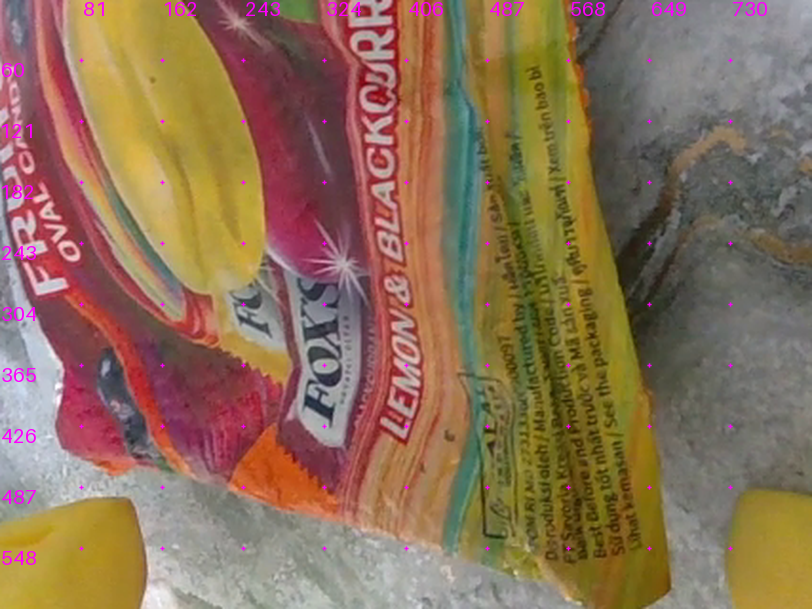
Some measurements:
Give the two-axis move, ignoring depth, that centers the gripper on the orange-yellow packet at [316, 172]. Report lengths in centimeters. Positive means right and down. (-1.5, -4.1)
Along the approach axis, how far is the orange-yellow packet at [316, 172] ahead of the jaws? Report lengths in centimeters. 1.9
